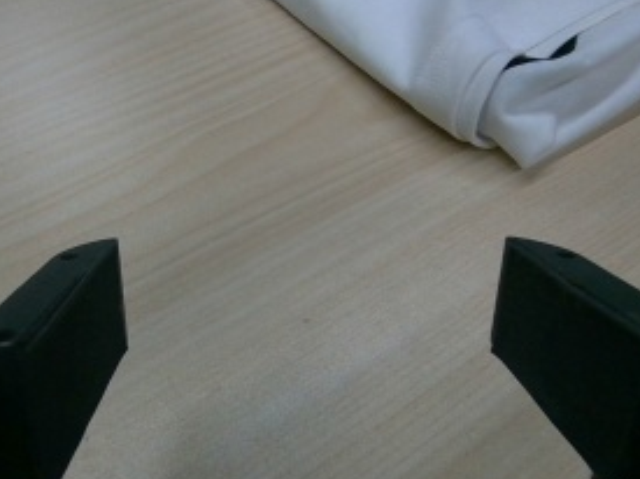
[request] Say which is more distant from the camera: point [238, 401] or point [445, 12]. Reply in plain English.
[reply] Of the pair point [238, 401] and point [445, 12], the one farther out is point [445, 12].
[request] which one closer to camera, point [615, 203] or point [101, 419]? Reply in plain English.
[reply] Checking point [615, 203] against point [101, 419], the one with less depth is point [101, 419].
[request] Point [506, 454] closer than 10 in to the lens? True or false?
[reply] true
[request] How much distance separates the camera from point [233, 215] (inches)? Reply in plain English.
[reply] Seen from the camera, point [233, 215] lies at a depth of 6.5 in.
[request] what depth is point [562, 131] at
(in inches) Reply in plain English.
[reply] From the look of it, point [562, 131] is 7.4 in from the camera.
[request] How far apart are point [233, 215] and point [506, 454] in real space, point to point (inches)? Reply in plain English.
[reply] The actual distance between point [233, 215] and point [506, 454] is close to 4.0 in.
